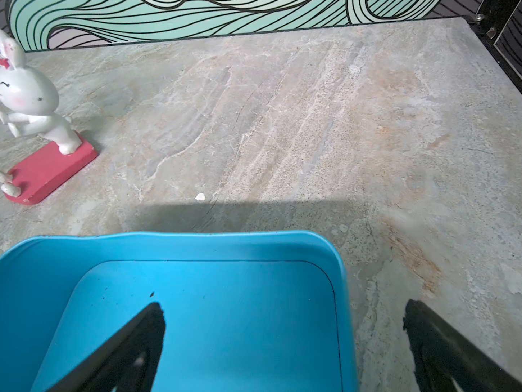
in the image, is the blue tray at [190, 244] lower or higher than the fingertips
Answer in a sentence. The blue tray at [190, 244] is higher in the image.
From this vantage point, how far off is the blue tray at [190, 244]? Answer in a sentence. The image puts the blue tray at [190, 244] at a depth of 14.3 centimetres.
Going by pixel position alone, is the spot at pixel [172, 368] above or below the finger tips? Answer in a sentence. The spot at pixel [172, 368] appears below the finger tips in the image.
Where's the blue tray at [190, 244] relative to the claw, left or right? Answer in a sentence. The blue tray at [190, 244] is positioned to the gripper's left.
